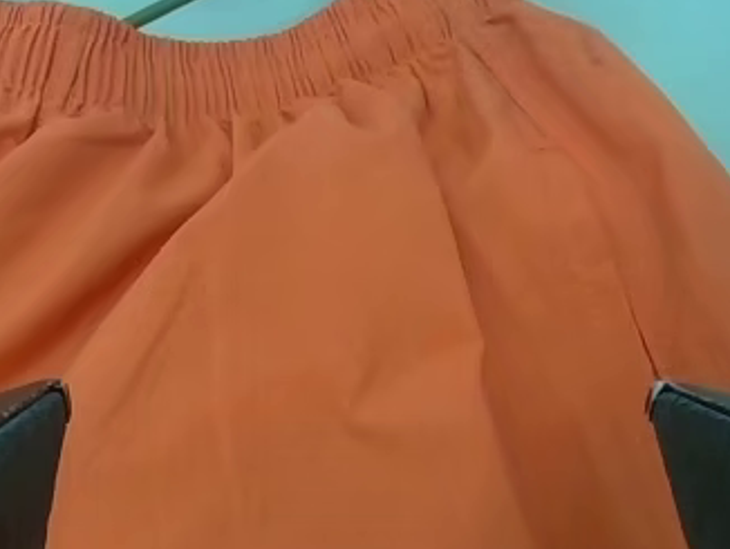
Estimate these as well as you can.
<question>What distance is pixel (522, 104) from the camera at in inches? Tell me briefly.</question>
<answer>8.7 in from the camera.</answer>
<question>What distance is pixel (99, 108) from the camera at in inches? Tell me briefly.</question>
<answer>9.2 in from the camera.</answer>
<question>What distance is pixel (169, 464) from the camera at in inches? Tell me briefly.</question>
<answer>6.7 in from the camera.</answer>
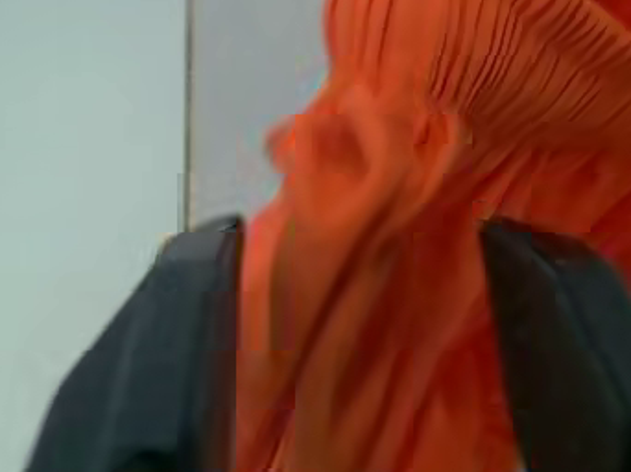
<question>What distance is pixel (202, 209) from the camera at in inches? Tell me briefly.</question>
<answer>14.9 in from the camera.</answer>
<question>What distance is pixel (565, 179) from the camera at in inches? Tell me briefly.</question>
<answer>4.9 in from the camera.</answer>
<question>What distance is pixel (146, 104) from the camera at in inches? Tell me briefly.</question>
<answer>17.6 in from the camera.</answer>
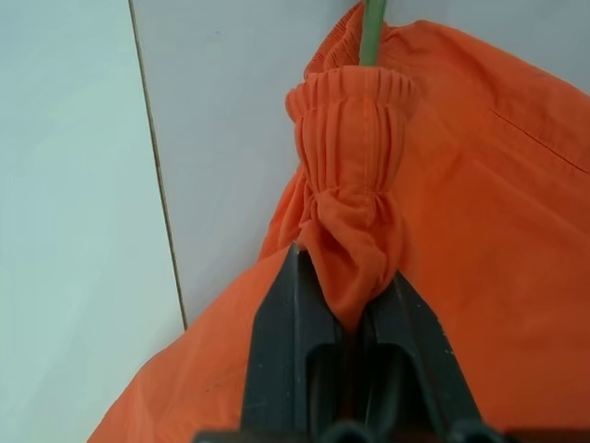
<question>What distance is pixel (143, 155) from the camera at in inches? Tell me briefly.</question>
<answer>12.3 in from the camera.</answer>
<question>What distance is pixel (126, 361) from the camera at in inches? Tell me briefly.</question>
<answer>11.2 in from the camera.</answer>
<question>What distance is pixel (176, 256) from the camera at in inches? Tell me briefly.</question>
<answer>11.3 in from the camera.</answer>
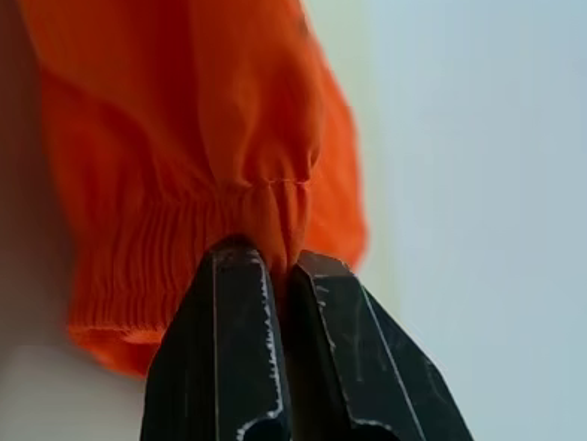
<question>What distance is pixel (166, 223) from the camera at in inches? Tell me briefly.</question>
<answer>4.7 in from the camera.</answer>
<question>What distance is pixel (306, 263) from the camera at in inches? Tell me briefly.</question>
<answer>3.3 in from the camera.</answer>
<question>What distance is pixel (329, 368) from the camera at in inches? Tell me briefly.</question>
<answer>2.6 in from the camera.</answer>
